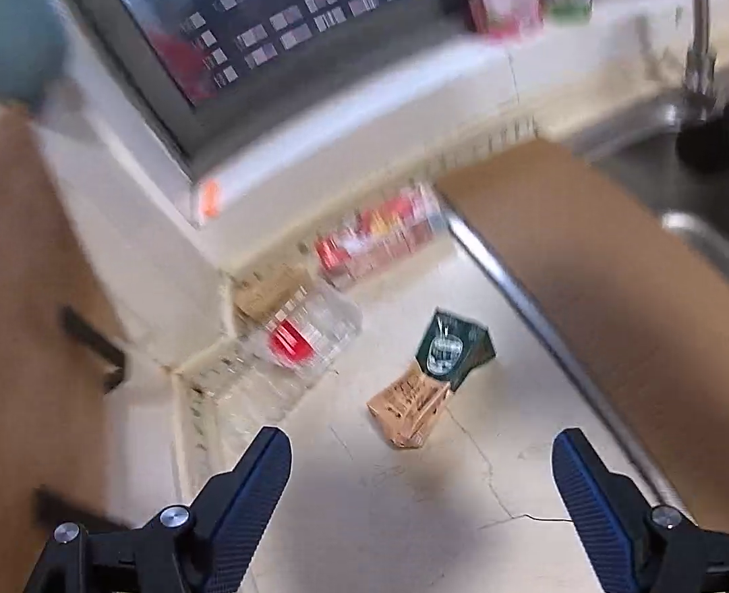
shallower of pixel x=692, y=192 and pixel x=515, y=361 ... Pixel x=515, y=361.
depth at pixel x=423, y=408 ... 31.2 centimetres.
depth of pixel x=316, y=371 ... 40.0 centimetres.
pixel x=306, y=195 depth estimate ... 48.5 centimetres.
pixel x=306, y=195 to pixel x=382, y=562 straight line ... 39.4 centimetres.
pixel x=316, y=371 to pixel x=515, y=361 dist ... 18.8 centimetres.
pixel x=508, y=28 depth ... 46.0 centimetres.
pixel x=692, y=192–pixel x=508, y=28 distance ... 39.4 centimetres.
